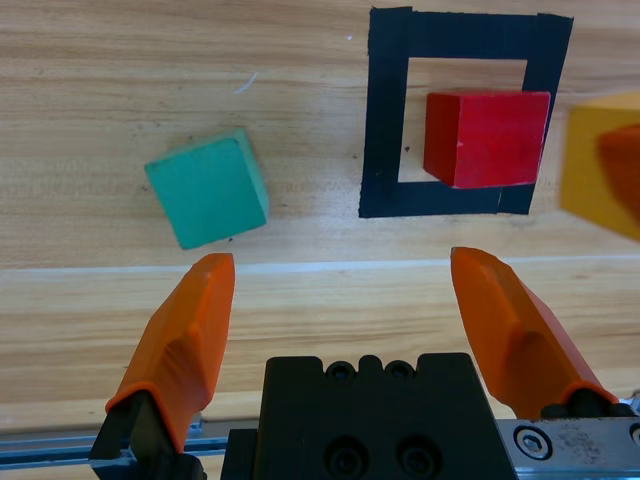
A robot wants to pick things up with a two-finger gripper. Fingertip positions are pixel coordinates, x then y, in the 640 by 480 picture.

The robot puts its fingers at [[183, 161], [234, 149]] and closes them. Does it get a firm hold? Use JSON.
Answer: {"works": false, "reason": "too_narrow"}

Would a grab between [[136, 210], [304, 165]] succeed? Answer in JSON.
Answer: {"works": true}

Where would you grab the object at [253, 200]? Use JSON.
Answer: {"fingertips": [[154, 213], [282, 144]]}

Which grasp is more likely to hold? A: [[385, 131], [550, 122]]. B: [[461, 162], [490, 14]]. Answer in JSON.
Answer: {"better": "A", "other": "finger_hits_object"}

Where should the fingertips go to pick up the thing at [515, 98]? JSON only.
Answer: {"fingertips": [[455, 214], [473, 40]]}

